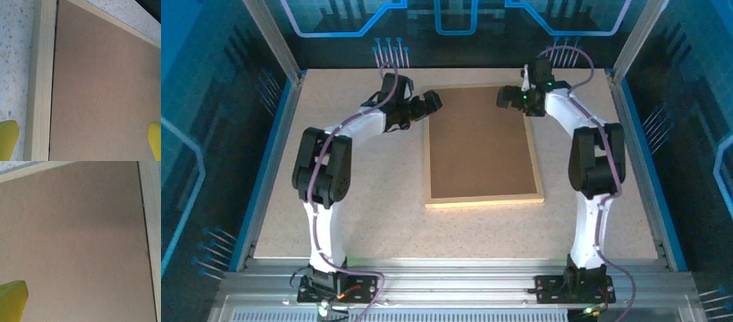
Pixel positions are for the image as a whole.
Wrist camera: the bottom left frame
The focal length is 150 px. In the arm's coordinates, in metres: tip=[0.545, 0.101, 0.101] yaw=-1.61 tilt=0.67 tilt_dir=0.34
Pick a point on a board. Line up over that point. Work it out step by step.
Board: at (68, 235)
Where the gripper would land: (117, 273)
Offset right in the picture ≈ -0.056 m
Offset up in the picture ≈ 0.046 m
Picture right, in the arm's axes = (cos(yaw), sin(yaw)) = (cos(-1.61), sin(-1.61)) = (-0.039, -0.999)
Picture up, in the arm's axes = (-sin(yaw), cos(yaw)) = (0.999, -0.039)
Move = offset right · picture right + offset up · picture up = -0.056 · (-0.039, -0.999) + 0.046 · (0.999, -0.039) = (0.048, 0.054) m
New position = tip + move = (0.545, 0.101) + (0.048, 0.054) = (0.593, 0.155) m
Distance to move = √(0.048² + 0.054²) = 0.072 m
Lined up already (within 0.02 m)? 0.072 ≥ 0.02, so no
